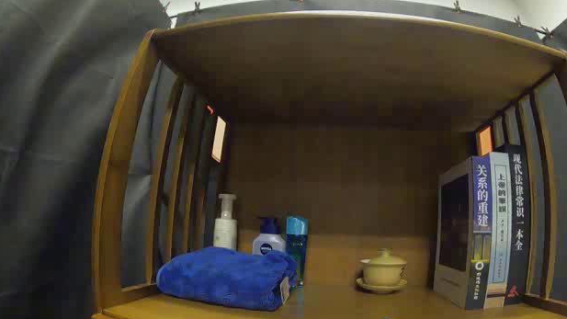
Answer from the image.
<question>How far does the saucer located at 380,288 lie from the point of view of this shot? Use a full sentence.</question>
<answer>The z-distance from the camera to the saucer located at 380,288 is 47.9 cm.</answer>
<question>camera to point 248,181 distance pls
Use a full sentence.</question>
<answer>From where the picture was taken, point 248,181 is about 73.0 cm away.</answer>
<question>What's the range from the camera to the folded blue towel located at 224,278? Use a full sentence.</question>
<answer>The distance between the camera and the folded blue towel located at 224,278 comes out to 36.5 cm.</answer>
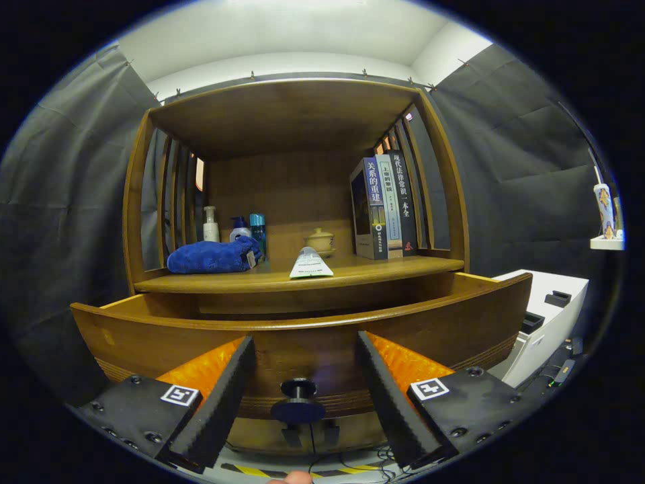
<question>How far does the curved brown wooden drawer located at 297,336 lie from the point of view of this shot? Use a full sentence.</question>
<answer>The z-distance from the camera to the curved brown wooden drawer located at 297,336 is 14.8 cm.</answer>
<question>camera to the countertop located at 297,279 distance pls
Use a full sentence.</question>
<answer>From where the picture was taken, the countertop located at 297,279 is about 29.3 cm away.</answer>
<question>What's the range from the camera to point 388,130? Use a full sentence.</question>
<answer>The distance between the camera and point 388,130 comes out to 50.2 cm.</answer>
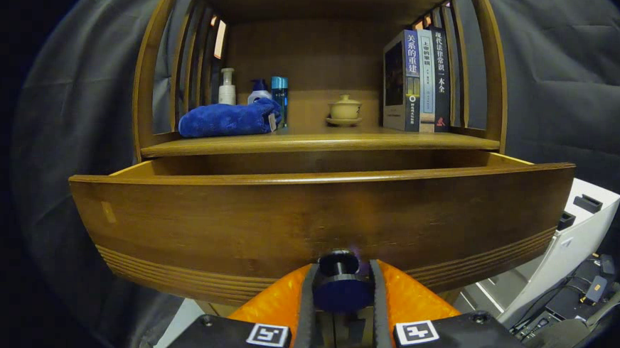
<question>How far does the wooden drawer located at 311,219 lie from the point of view of this shot? Use a full sentence.</question>
<answer>The z-distance from the camera to the wooden drawer located at 311,219 is 13.1 cm.</answer>
<question>camera to point 480,218 distance pls
Use a full sentence.</question>
<answer>From where the picture was taken, point 480,218 is about 13.0 cm away.</answer>
<question>What's the range from the camera to point 425,252? Use a full sentence.</question>
<answer>The distance between the camera and point 425,252 comes out to 13.7 cm.</answer>
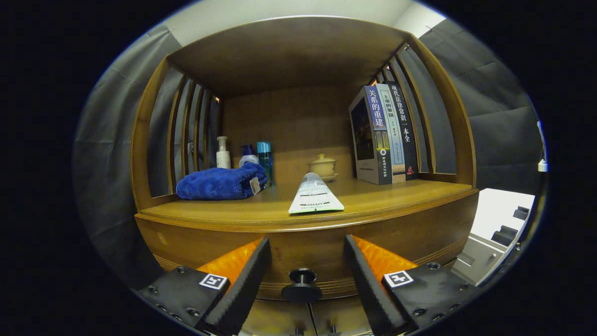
<question>How far does the blue towel located at 219,183 lie from the point of view of this shot? Use a full sentence.</question>
<answer>The z-distance from the camera to the blue towel located at 219,183 is 27.9 cm.</answer>
<question>camera to point 253,139 distance pls
Use a full sentence.</question>
<answer>From where the picture was taken, point 253,139 is about 52.4 cm away.</answer>
<question>What's the range from the camera to point 366,155? Use a full sentence.</question>
<answer>The distance between the camera and point 366,155 comes out to 35.9 cm.</answer>
